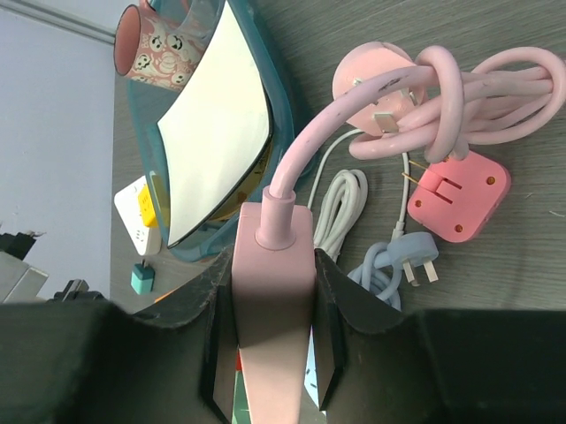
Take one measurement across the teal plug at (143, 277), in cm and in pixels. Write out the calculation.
Real span: about 4.1 cm
Opposite edges: (132, 276), (153, 279)
Span in the image = sqrt((153 - 132)^2 + (279 - 276)^2) = 21 px
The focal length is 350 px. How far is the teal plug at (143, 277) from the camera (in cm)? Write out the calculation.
Distance = focal length * real span / span in the image = 350 * 4.1 / 21 = 68.3 cm
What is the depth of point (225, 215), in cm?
36.6
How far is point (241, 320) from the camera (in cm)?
10.9
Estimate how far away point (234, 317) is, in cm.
9.5
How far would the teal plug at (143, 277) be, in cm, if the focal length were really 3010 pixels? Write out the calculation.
Distance = focal length * real span / span in the image = 3010 * 4.1 / 21 = 587.7 cm
